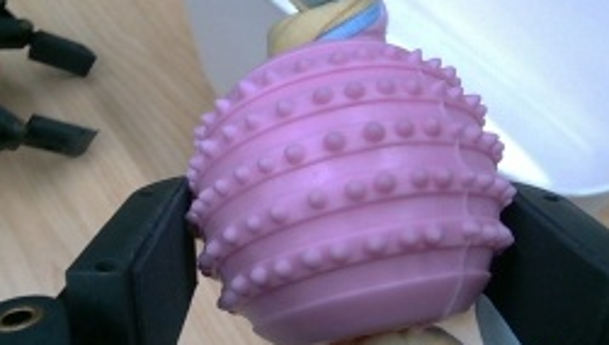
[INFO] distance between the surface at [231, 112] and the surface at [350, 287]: 3.5 centimetres
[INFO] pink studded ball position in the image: [350, 224]
